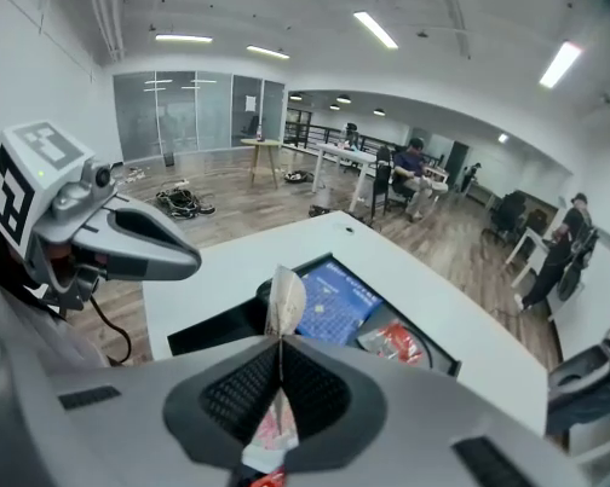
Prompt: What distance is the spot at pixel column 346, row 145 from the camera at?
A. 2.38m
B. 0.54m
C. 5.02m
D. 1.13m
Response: A

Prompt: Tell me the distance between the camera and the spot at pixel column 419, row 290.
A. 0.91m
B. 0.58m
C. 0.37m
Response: C

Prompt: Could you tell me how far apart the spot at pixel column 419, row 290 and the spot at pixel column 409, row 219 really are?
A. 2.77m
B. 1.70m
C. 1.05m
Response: A

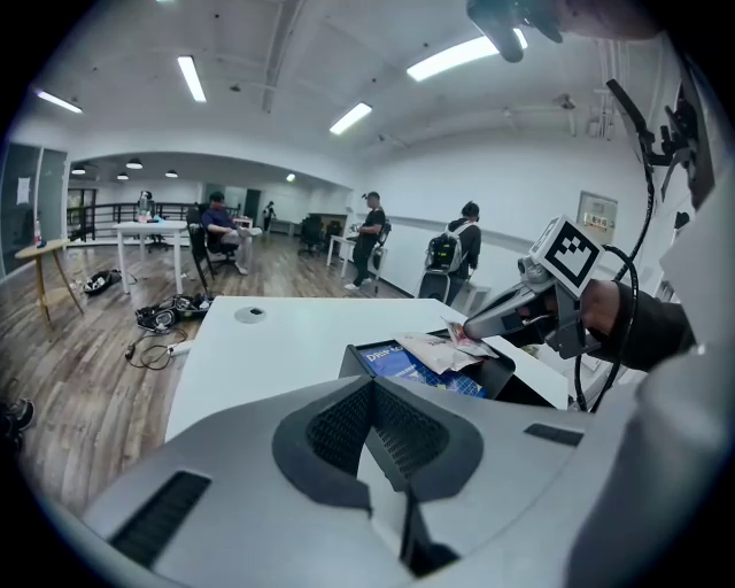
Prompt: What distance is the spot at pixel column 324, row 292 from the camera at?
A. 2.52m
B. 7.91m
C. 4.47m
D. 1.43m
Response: A

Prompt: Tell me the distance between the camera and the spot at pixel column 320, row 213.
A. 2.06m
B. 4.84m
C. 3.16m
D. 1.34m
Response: B

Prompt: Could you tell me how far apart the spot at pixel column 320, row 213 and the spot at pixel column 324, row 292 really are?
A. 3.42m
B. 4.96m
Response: A

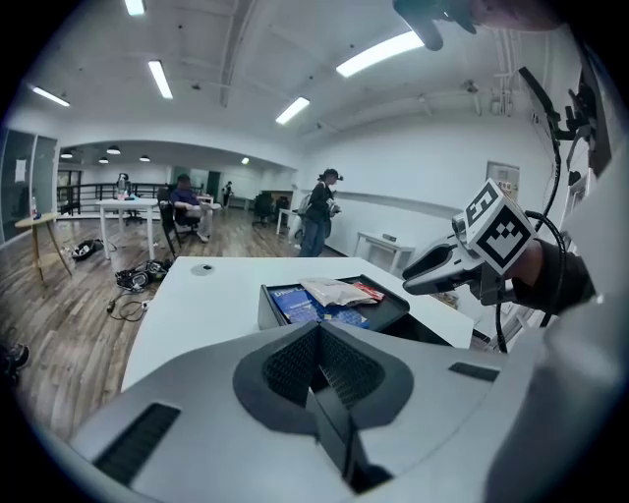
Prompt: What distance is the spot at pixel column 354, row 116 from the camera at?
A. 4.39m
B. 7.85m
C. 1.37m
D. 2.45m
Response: D

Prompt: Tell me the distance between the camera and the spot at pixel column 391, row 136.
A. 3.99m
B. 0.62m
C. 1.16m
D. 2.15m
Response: D

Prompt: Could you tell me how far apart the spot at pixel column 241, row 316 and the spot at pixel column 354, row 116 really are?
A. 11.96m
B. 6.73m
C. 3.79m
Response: C

